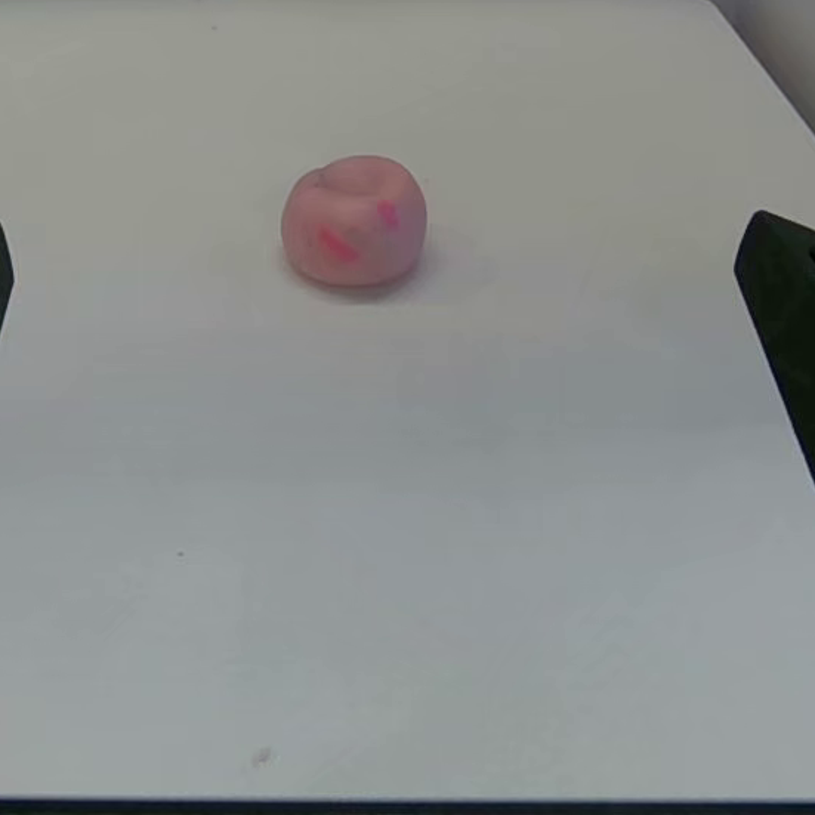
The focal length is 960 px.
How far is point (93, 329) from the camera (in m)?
0.405
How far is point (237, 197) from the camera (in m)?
0.479
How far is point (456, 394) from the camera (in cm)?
37.2
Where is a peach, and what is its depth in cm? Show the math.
Location: (354, 221)
Endpoints: (281, 224), (426, 224)
Apparent span = 426 - 281 = 145 px
Actual span ≈ 6.1 cm
Distance from the camera = focal length · actual span / apparent span = 960 · 6.1 / 145 = 40.4 cm
